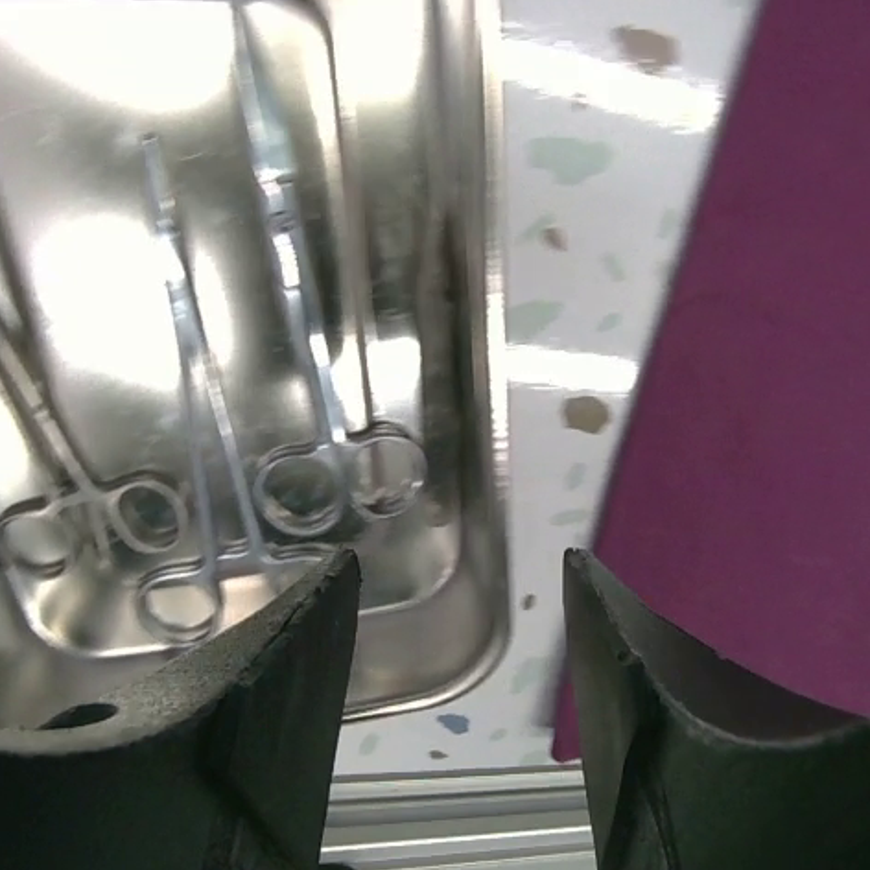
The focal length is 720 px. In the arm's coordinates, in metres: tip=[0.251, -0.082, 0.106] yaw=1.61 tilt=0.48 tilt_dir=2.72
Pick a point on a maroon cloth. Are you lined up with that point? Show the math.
Maroon cloth: at (845, 502)
Where the gripper would land: (407, 400)
Error right in the picture ≈ 0.177 m
Error up in the picture ≈ -0.058 m
Picture right, in the arm's axes = (cos(yaw), sin(yaw)) = (cos(1.61), sin(1.61)) = (-0.039, 0.999)
Picture up, in the arm's axes = (-sin(yaw), cos(yaw)) = (-0.999, -0.039)
Move = error right × picture right + error up × picture up = 0.177 × (-0.039, 0.999) + (-0.058) × (-0.999, -0.039) = (0.051, 0.179) m
Goal = tip + move = (0.251, -0.082) + (0.051, 0.179) = (0.302, 0.097) m
Distance to move = √(0.051² + 0.179²) = 0.186 m
Lined up (within 0.02 m)? 0.186 ≥ 0.02, so no
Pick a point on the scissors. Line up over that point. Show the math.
Scissors: at (369, 470)
Where the gripper would land: (407, 400)
Error right in the picture ≈ -0.013 m
Error up in the picture ≈ -0.024 m
Picture right, in the arm's axes = (cos(yaw), sin(yaw)) = (cos(1.61), sin(1.61)) = (-0.039, 0.999)
Picture up, in the arm's axes = (-sin(yaw), cos(yaw)) = (-0.999, -0.039)
Move = error right × picture right + error up × picture up = -0.013 × (-0.039, 0.999) + (-0.024) × (-0.999, -0.039) = (0.024, -0.012) m
Goal = tip + move = (0.251, -0.082) + (0.024, -0.012) = (0.275, -0.094) m
Distance to move = √(0.024² + (-0.012)²) = 0.027 m
Lined up before moving (within 0.02 m)? 0.027 ≥ 0.02, so no
